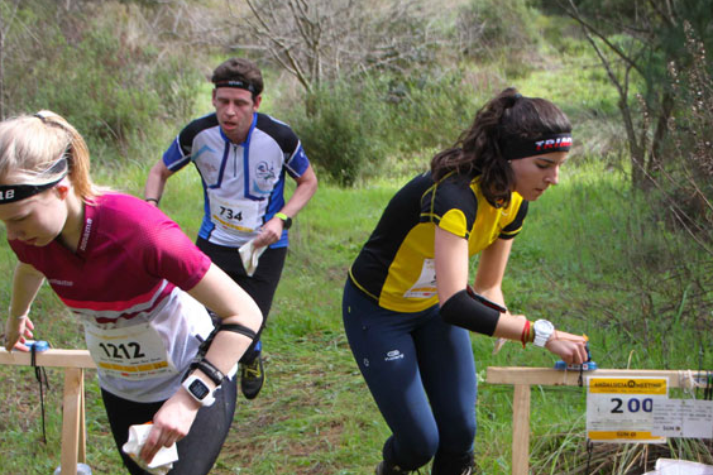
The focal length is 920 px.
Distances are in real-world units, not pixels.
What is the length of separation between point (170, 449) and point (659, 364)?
3320mm

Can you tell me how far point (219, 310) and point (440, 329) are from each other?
4.10 feet

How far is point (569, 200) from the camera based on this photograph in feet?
34.5

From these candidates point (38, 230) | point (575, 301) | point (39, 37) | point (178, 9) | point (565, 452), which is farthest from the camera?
point (178, 9)

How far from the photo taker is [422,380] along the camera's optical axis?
3736 mm

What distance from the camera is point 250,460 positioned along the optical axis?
5168 millimetres

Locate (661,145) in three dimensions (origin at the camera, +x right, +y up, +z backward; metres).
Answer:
(3.14, 0.94, -9.66)

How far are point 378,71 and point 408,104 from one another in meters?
1.58

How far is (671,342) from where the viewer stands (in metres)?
5.38

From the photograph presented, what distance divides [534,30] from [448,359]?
23605mm

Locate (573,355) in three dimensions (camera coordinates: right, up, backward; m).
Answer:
(0.70, -0.38, -3.00)

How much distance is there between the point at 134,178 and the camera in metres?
12.2

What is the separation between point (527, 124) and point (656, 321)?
3005 mm

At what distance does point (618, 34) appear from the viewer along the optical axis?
12606mm

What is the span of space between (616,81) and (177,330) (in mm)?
8172

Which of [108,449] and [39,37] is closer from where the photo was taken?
[108,449]

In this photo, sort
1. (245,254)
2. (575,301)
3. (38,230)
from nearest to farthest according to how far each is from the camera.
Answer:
1. (38,230)
2. (245,254)
3. (575,301)

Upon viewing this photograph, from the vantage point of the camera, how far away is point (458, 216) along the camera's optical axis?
3211mm

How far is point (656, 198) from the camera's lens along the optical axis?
352 inches

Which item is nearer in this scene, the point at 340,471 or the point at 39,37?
the point at 340,471

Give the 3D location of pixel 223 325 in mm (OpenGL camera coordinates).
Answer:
(-402, -265, -2752)

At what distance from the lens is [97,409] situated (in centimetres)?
579

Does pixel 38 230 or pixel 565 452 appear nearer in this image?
pixel 38 230
